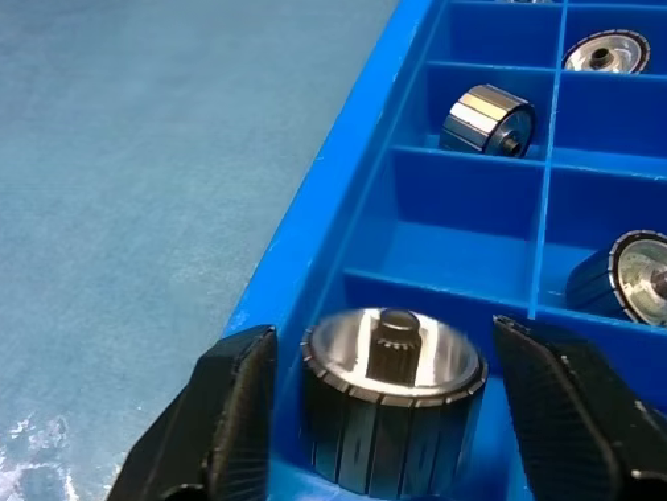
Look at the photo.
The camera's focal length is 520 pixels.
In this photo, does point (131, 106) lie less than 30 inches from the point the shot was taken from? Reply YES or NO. YES
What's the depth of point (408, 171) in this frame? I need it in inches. ~7.4 inches
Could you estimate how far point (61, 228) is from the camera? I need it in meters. ~0.252 meters
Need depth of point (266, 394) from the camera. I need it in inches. ~3.5 inches
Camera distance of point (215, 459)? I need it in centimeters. ~6.4 centimeters
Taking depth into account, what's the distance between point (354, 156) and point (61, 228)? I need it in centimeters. ~16.9 centimeters
